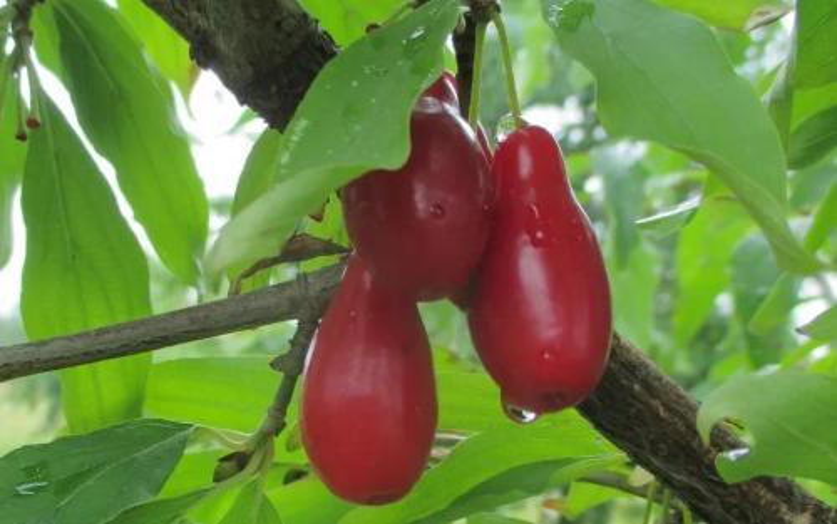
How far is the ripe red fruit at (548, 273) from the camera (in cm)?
10.0
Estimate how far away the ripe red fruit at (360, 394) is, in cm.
10.3
